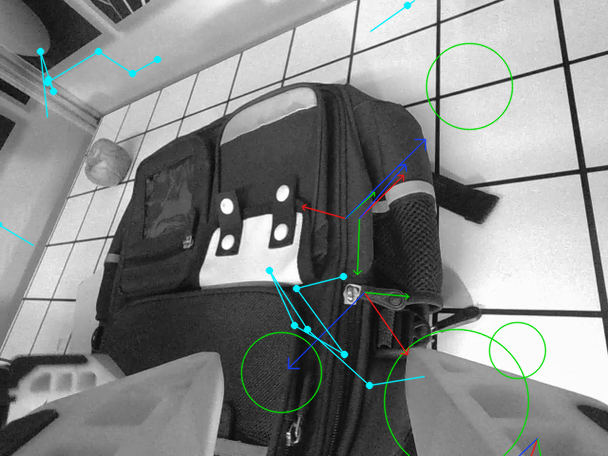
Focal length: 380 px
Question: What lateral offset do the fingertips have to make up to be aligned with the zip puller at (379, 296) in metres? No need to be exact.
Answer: 0.05 metres right

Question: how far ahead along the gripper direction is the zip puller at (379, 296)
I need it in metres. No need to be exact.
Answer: roughly 0.13 metres

